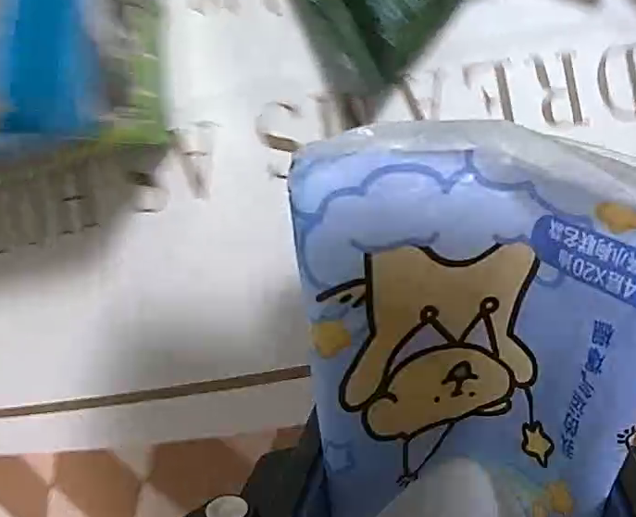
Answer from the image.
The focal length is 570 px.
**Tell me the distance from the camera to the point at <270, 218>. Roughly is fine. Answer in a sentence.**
From the viewpoint of this photo, the point at <270, 218> is 9 inches away.

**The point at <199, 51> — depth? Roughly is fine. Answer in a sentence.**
The picture puts the point at <199, 51> at a depth of 9 inches.

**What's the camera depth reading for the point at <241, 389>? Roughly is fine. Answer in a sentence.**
The camera is separated from the point at <241, 389> by 10 inches.

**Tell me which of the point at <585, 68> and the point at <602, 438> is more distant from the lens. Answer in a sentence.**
Between the point at <585, 68> and the point at <602, 438>, the one lying at greater depth is the point at <585, 68>.

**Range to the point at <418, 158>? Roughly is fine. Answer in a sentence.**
The camera is separated from the point at <418, 158> by 3 inches.

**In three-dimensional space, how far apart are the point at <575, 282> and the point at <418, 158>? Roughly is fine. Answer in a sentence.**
distance from the point at <575, 282> to the point at <418, 158> is roughly 1 inch

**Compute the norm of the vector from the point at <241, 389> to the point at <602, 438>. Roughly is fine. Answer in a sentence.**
The Euclidean distance from the point at <241, 389> to the point at <602, 438> measures 8 inches.

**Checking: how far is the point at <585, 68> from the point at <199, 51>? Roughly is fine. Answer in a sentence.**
Going straight from the point at <585, 68> to the point at <199, 51> covers 6 inches.

